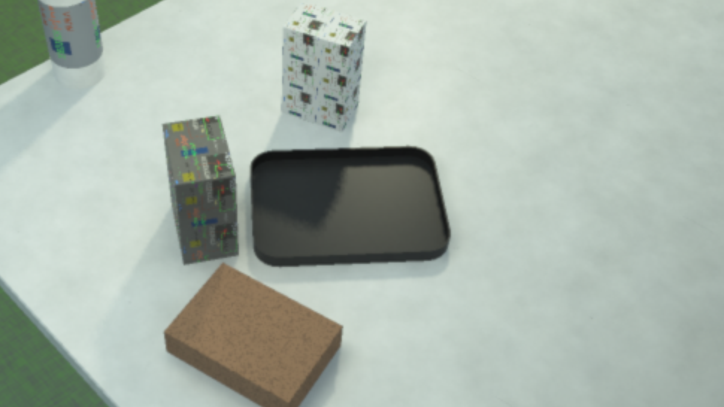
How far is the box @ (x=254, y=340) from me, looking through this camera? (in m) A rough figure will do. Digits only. 1.1
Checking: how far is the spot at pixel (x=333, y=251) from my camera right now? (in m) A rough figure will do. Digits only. 1.2
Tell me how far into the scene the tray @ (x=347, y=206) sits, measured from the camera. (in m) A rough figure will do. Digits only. 1.3
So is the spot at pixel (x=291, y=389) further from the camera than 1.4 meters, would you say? no
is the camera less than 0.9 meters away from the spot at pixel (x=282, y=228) no
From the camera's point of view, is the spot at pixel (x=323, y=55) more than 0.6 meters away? yes
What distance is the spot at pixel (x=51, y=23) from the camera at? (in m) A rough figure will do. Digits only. 1.3
